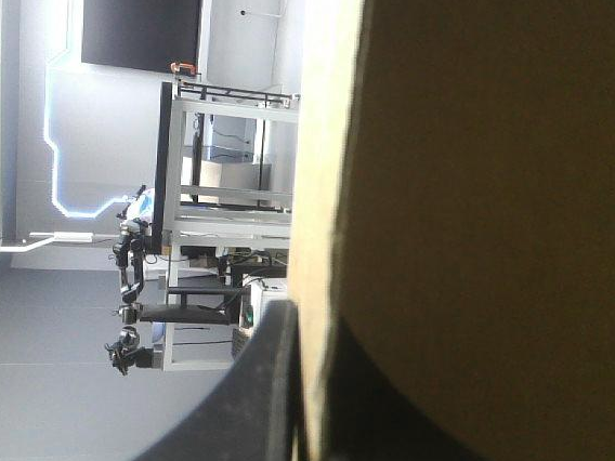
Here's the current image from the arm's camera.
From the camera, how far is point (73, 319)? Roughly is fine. 407 centimetres.
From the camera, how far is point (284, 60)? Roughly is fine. 449 centimetres.
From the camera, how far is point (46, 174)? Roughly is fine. 465 centimetres.
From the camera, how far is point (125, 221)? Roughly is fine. 263 centimetres.
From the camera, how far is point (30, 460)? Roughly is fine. 279 centimetres.
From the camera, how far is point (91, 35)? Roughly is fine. 439 centimetres.
